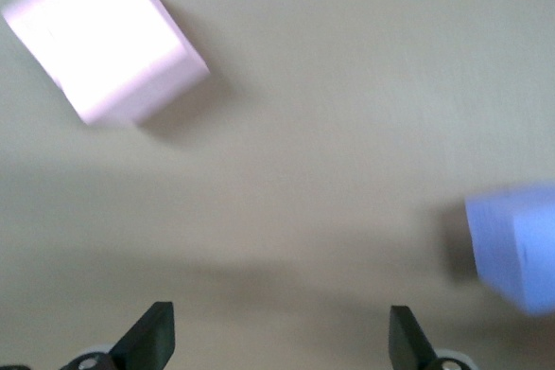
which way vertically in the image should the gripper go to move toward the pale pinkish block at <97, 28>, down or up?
up
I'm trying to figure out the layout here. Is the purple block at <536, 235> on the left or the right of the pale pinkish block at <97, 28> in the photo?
right
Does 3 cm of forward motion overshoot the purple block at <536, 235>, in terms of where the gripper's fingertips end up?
no
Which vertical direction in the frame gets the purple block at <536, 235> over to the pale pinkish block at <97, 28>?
up
